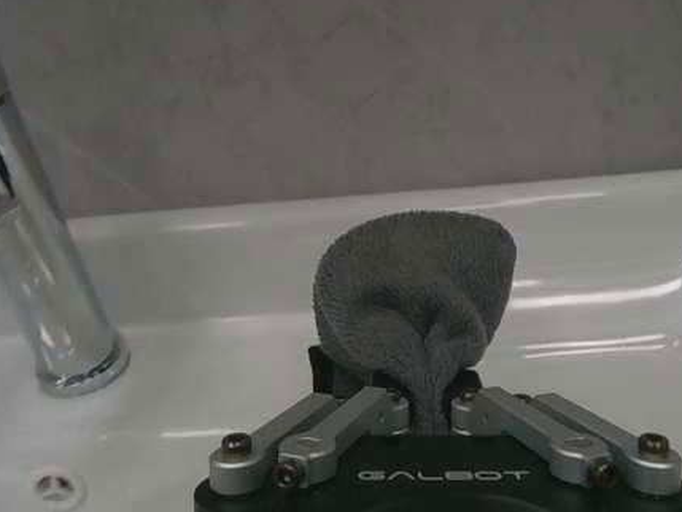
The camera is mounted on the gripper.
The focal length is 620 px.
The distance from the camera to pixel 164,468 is 341 millimetres.
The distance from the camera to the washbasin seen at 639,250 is 370 millimetres.
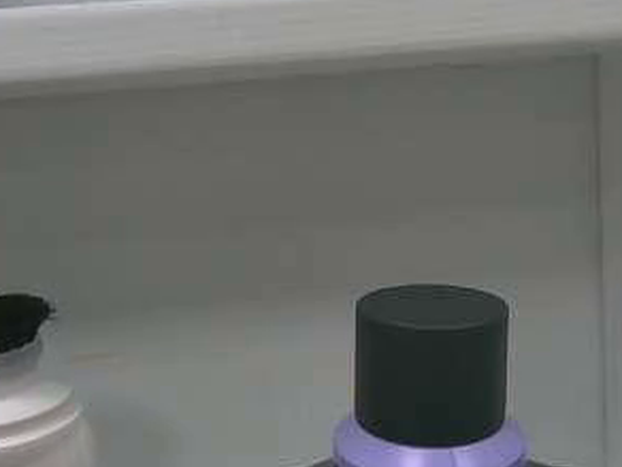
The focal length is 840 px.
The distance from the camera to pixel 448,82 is 316 millimetres.
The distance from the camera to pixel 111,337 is 317 millimetres.
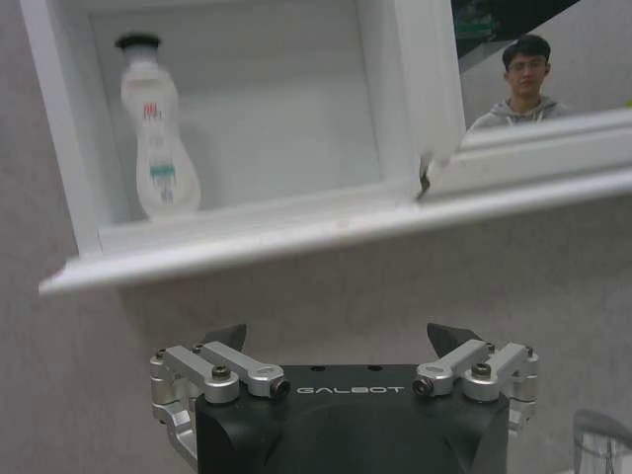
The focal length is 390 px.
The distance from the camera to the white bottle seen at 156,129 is 339 millimetres.
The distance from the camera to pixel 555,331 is 506 millimetres.
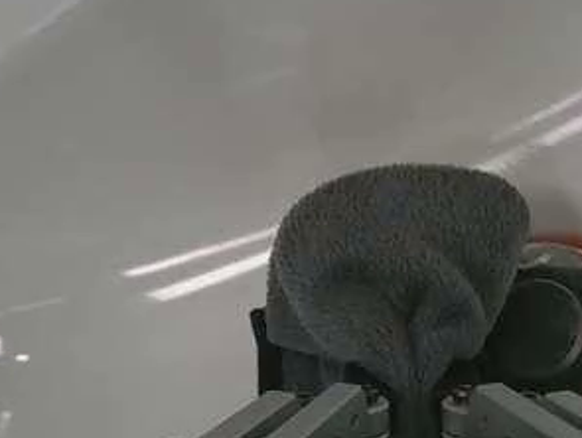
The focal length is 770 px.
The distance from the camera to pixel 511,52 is 232 millimetres.
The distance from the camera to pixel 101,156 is 292 millimetres.
